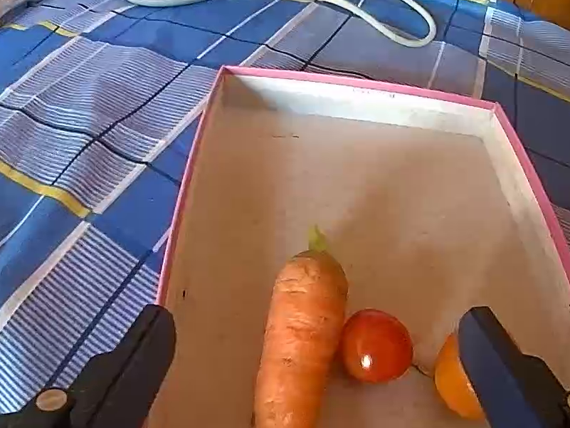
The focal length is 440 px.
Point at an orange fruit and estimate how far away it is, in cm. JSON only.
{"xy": [451, 380], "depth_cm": 14.8}
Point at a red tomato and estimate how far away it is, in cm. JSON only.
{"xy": [376, 348], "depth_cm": 15.7}
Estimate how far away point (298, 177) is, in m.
0.243
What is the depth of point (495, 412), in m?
0.082
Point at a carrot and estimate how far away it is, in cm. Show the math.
Location: (309, 297)
Edges: (259, 364), (327, 375)
Span in pixels = √((327 − 259)² + (375 − 364)²) = 69 px
Physical span ≈ 2.5 cm
Distance from the camera = focal length × physical span / span in pixels = 440 × 2.5 / 69 = 15.9 cm
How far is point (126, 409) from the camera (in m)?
0.077
